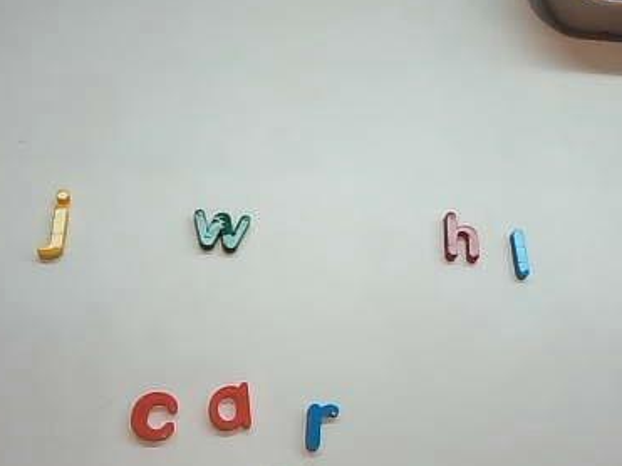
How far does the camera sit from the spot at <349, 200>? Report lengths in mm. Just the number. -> 471
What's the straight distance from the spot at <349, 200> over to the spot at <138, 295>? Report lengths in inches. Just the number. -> 5.4
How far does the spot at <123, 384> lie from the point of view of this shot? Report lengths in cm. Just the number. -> 40.3
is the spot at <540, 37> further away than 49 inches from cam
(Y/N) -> N
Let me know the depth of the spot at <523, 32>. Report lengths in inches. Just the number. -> 21.9
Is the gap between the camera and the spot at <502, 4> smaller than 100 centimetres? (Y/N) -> Y
